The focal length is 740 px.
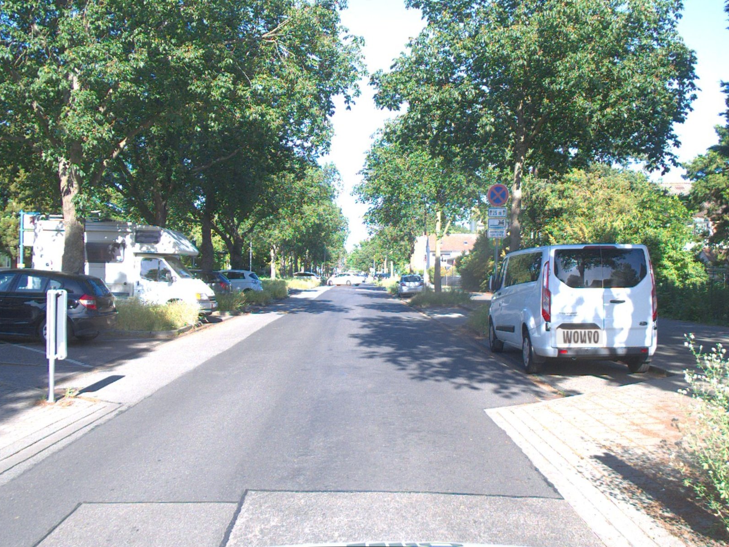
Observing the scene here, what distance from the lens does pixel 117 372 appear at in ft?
38.7

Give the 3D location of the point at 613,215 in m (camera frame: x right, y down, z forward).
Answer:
(11.17, -2.48, 33.01)

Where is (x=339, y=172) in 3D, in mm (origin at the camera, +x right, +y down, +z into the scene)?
(-2567, -9878, 75690)

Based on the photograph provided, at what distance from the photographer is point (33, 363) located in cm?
1235

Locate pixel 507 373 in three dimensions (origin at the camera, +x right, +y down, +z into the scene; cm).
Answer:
(237, 158, 1220)

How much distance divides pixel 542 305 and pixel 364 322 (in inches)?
487

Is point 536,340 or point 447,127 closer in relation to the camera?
point 536,340

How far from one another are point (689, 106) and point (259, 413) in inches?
664

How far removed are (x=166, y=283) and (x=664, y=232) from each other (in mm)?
19859

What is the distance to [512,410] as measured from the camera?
8681 millimetres

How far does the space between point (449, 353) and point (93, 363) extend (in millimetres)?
6802

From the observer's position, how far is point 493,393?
9.89 m

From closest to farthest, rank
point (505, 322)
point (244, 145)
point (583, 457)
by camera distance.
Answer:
point (583, 457), point (505, 322), point (244, 145)

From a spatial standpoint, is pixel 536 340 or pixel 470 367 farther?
pixel 470 367

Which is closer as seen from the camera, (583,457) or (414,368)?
(583,457)

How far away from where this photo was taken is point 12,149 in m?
23.6

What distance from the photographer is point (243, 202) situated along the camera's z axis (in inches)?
1402

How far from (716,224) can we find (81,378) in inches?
1238

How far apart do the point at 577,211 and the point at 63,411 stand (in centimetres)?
3190

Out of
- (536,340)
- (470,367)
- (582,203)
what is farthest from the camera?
(582,203)

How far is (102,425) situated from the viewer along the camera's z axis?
7.75m

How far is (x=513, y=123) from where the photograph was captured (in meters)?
23.7

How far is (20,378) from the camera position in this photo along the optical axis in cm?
1092
